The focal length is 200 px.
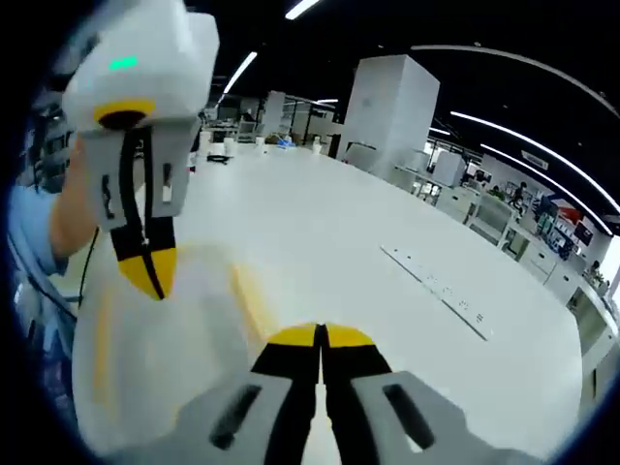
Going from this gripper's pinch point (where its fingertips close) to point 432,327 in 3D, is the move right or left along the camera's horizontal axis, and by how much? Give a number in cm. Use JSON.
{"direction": "right", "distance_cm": 17.1}

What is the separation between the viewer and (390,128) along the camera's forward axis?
8.281 feet

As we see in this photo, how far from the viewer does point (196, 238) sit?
35.1cm

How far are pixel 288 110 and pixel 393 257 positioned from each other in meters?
6.08

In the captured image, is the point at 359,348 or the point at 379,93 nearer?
the point at 359,348

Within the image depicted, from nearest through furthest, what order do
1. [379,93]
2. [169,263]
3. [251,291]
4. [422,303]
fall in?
1. [169,263]
2. [251,291]
3. [422,303]
4. [379,93]

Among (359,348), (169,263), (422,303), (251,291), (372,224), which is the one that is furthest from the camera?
(372,224)

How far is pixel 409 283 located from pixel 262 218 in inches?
15.18

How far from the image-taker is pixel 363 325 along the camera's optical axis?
0.26 metres

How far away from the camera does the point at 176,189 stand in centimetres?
10.0

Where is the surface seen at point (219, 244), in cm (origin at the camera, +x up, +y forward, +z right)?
(-1.9, 35.7, -19.4)

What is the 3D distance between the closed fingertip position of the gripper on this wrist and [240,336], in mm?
140

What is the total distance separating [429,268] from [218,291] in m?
0.47

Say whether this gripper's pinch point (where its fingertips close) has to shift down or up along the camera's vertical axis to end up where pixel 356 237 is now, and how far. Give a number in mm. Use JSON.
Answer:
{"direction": "up", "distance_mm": 47}

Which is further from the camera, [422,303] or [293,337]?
[422,303]

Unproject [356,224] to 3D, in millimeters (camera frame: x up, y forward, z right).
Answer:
(33, 632, 113)

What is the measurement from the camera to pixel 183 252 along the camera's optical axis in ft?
0.99

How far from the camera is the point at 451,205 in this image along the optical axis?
6.516 ft

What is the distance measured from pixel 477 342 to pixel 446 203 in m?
2.26

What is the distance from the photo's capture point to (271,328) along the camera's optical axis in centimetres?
22.4

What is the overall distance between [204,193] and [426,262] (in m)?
0.71

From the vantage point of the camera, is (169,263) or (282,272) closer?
(169,263)

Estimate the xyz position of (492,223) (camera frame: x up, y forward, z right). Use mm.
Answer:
(117, 1548, 1766)

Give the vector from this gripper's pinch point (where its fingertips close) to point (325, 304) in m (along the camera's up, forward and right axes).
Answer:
(-0.047, 0.159, -0.005)

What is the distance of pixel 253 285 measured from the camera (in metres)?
0.29

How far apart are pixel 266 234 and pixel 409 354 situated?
359mm

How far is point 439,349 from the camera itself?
0.23 metres
